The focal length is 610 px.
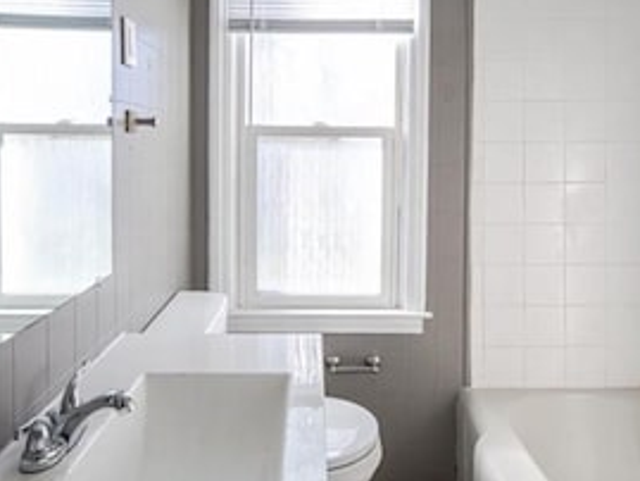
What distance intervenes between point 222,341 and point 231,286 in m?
0.82

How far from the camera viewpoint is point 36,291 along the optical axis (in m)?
1.14

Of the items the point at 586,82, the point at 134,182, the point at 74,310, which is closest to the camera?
the point at 74,310

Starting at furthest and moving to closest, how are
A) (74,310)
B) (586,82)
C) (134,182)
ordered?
(586,82), (134,182), (74,310)

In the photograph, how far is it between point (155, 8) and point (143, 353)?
39.4 inches

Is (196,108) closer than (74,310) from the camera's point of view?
No

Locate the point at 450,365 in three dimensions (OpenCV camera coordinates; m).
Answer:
(0.51, 0.47, 2.49)

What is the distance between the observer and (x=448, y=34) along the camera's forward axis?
2.28m

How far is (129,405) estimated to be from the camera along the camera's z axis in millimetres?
1153

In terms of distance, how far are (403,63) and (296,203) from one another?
70cm

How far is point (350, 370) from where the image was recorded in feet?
8.11

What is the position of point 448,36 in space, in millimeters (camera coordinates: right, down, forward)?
(497, -792, 2285)

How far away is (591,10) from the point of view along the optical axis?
7.44 feet

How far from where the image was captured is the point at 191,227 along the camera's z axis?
2.43 meters

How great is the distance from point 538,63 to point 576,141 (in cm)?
34

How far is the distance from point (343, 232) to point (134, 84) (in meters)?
1.12

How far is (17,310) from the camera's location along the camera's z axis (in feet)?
3.55

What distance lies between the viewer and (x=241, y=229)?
247 centimetres

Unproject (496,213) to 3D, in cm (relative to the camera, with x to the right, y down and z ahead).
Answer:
(68, -12, 238)

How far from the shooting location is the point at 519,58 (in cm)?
229

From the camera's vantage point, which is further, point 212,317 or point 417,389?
point 417,389

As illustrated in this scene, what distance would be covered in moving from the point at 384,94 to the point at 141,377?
1.48m

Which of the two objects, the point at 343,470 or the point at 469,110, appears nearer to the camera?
the point at 343,470
